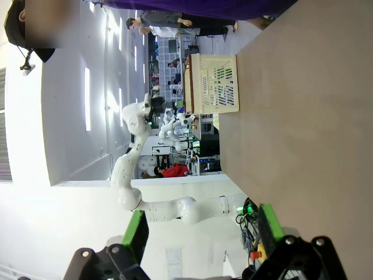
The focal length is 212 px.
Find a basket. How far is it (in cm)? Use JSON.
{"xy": [212, 85], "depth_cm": 80.3}
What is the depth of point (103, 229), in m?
1.527
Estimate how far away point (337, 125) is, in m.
0.303
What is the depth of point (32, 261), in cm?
154.7
